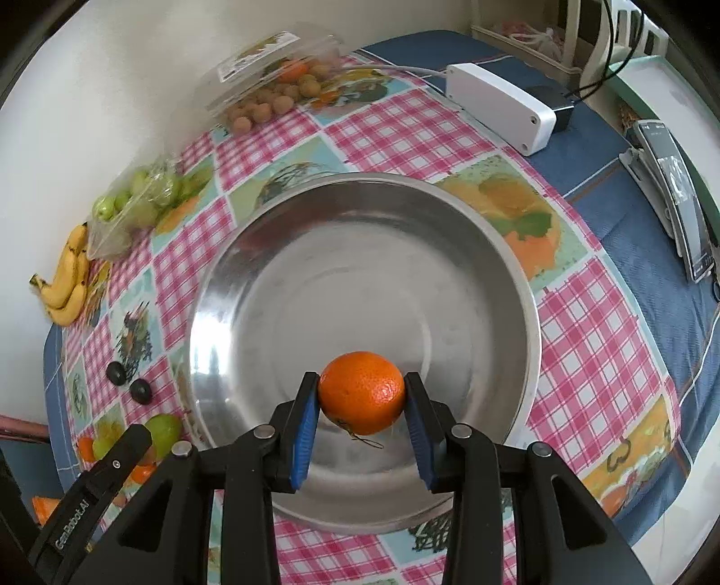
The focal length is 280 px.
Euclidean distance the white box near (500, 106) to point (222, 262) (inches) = 11
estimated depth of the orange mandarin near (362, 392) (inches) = 4
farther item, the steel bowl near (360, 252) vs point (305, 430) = steel bowl near (360, 252)
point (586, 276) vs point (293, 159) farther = point (293, 159)
